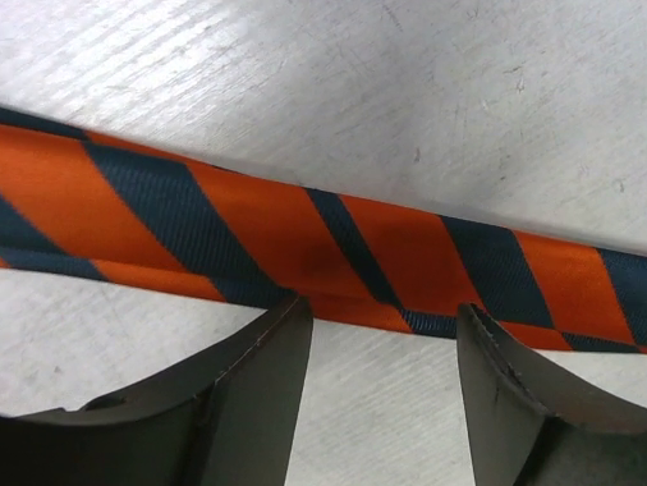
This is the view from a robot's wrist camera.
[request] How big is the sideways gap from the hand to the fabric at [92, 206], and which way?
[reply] 3.0 inches to the left
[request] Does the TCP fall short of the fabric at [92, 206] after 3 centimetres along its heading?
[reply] No
